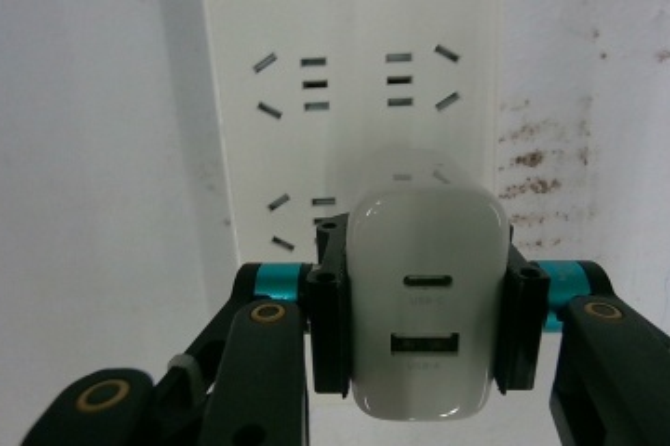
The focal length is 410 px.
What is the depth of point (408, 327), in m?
0.08
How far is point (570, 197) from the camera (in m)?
0.16
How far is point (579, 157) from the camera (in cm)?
15.5
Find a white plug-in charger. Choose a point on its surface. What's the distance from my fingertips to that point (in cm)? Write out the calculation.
Where the fingertips would meet: at (400, 246), depth ≈ 11.2 cm
White plug-in charger: at (427, 231), depth ≈ 7.7 cm
Forward = object depth - fingertip depth = 7.7 - 11.2 = -3.5 cm
Right of the fingertips ≈ 0.2 cm
Down from the fingertips ≈ -0.5 cm
Straight-line distance = √(forward² + right² + down²) = √((-3.5)² + 0.2² + (-0.5)²) = 3.5 cm
